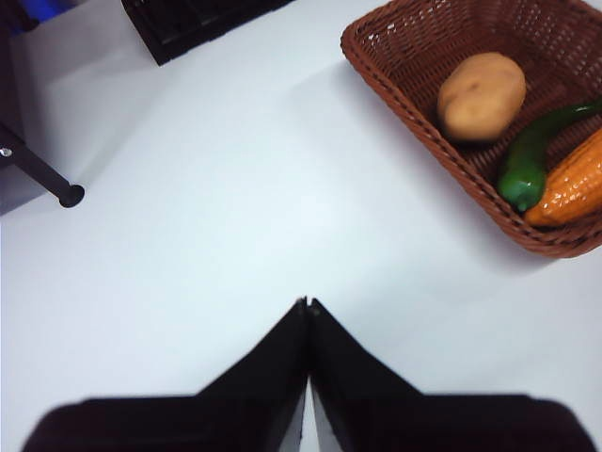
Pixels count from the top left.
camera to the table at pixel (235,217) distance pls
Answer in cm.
42.6 cm, roughly.
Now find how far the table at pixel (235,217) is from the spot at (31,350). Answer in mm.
About 226 mm, straight-line.
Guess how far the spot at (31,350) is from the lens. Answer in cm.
Depth: 40.1 cm.
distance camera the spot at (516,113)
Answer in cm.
Looks like 36.5 cm.
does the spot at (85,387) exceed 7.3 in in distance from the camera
yes
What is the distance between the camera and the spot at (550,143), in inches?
I'd estimate 14.6 in.
